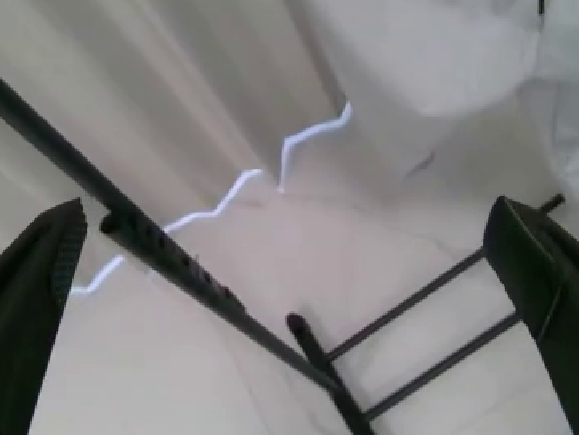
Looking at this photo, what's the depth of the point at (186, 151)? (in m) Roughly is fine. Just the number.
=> 1.31
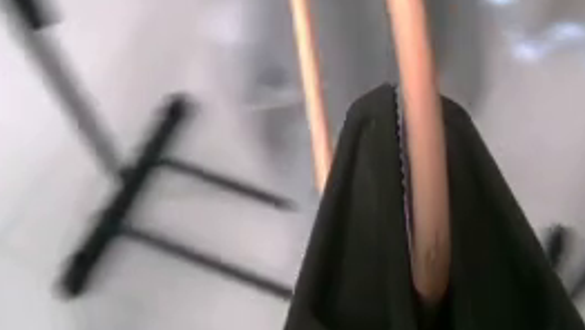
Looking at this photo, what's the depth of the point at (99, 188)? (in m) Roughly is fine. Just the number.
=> 1.33
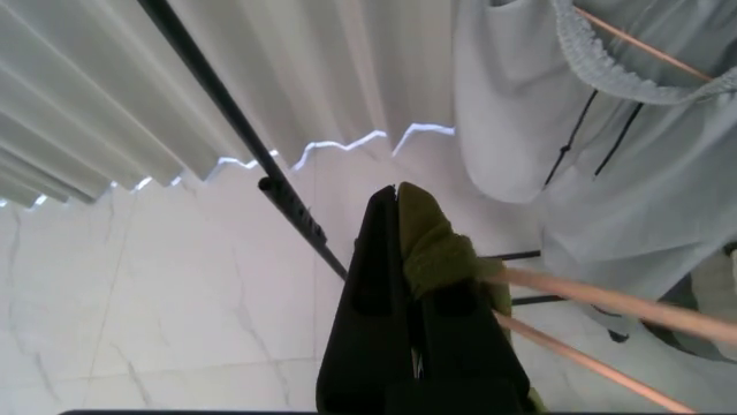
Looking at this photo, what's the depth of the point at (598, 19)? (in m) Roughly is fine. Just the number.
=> 0.40
